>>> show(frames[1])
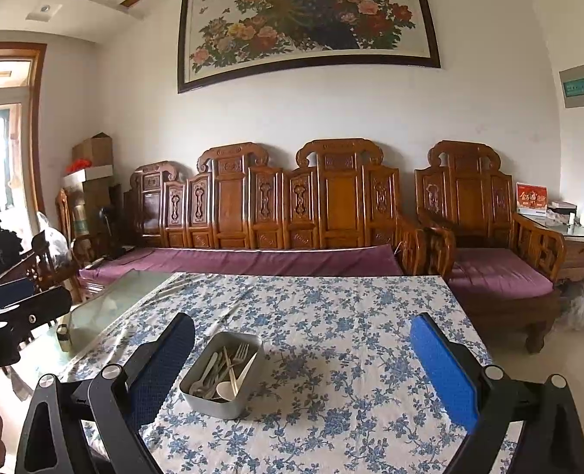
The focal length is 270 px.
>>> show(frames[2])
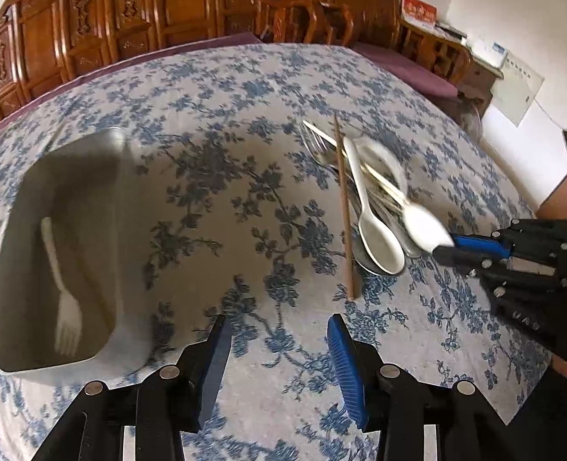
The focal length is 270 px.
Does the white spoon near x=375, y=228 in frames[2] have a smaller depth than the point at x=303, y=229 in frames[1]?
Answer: yes
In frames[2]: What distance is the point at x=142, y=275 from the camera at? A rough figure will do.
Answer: 17 cm
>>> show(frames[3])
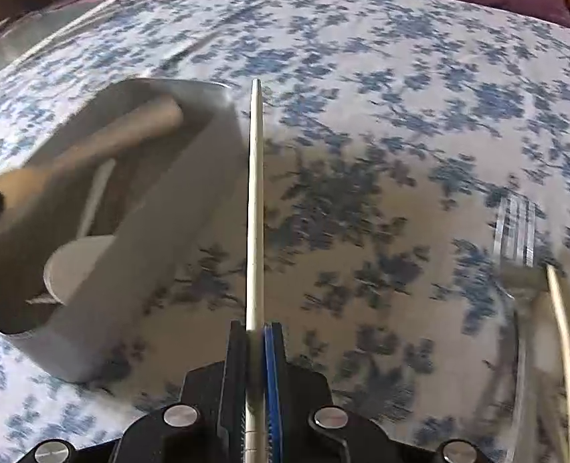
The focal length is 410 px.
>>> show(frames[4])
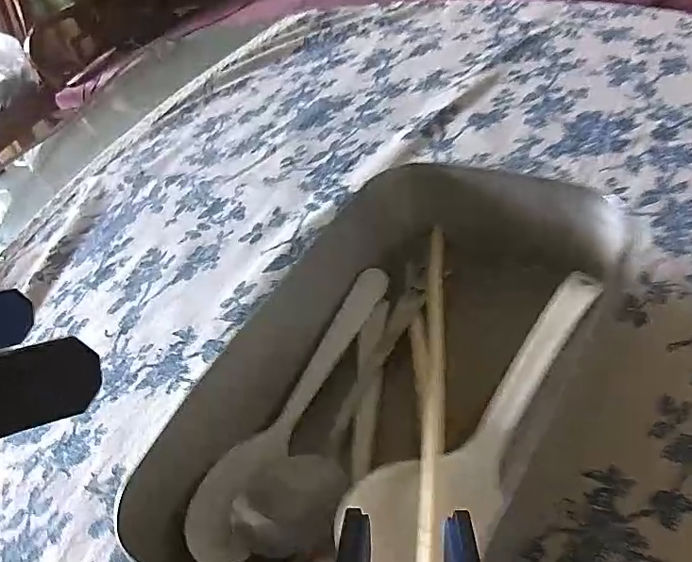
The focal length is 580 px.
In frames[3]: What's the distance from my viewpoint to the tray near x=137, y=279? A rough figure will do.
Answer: 20 cm
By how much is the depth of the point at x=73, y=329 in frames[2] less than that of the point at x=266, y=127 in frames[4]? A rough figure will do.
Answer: 35 cm
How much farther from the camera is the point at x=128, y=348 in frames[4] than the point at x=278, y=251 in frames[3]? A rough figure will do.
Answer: 9 cm
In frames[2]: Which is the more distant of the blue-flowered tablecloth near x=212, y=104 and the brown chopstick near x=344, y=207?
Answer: the blue-flowered tablecloth
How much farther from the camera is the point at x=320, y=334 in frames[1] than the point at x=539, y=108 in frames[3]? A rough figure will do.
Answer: 33 cm
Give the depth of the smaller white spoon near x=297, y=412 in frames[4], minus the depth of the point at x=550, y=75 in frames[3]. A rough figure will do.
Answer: -11 cm
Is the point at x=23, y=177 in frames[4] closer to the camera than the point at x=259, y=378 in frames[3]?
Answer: no
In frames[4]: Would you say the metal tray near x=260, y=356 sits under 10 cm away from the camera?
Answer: no
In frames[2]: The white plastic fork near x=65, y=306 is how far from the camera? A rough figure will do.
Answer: 14 cm
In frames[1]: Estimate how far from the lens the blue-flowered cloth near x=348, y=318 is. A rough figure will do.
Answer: 69 cm
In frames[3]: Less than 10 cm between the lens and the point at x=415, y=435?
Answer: no
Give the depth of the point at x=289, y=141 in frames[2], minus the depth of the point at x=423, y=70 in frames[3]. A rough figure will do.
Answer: -7 cm
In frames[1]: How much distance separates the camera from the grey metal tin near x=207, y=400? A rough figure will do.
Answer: 38 cm
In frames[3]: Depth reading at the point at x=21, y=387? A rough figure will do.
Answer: 19 cm
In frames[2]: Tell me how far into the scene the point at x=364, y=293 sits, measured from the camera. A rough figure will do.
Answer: 19 cm
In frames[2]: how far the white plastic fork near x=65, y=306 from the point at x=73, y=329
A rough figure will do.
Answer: 2 cm
